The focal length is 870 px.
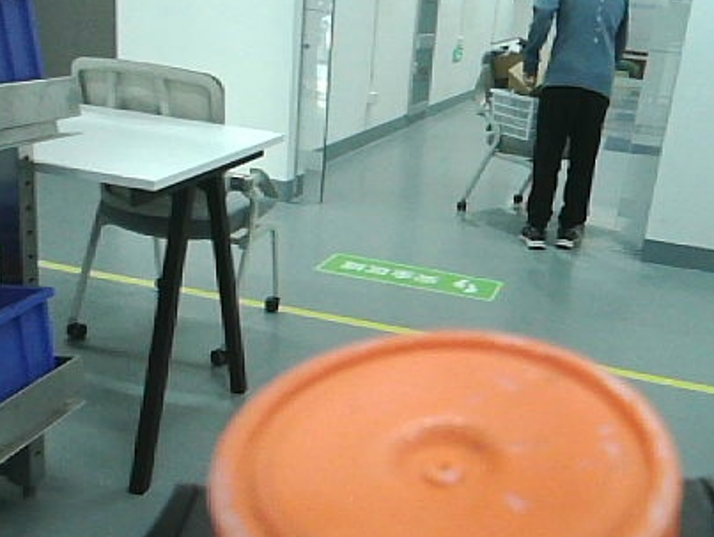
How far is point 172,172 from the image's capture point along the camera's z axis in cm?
184.0

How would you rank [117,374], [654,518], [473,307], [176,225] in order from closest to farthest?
[654,518]
[176,225]
[117,374]
[473,307]

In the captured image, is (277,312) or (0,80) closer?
(0,80)

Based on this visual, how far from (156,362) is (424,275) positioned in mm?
1820

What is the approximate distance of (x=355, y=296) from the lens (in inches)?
133.61

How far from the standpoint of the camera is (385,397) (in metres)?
0.087

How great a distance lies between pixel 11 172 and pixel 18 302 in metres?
0.278

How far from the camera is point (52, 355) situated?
1778 mm

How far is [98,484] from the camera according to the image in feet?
6.793

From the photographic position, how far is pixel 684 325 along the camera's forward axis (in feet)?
11.005

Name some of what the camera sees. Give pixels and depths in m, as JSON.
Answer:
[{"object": "orange capacitor", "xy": [447, 525], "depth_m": 0.074}]

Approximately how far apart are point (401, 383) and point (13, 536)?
1998 mm

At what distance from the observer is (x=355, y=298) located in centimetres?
337.2

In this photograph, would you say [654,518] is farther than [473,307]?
No

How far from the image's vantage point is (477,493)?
0.252 feet

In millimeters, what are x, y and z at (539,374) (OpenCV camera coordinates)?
(19, 11, 88)

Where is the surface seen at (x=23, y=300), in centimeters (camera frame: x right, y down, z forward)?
(-60.3, 6.0, 166.9)

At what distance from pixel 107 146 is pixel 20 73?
1.784ft
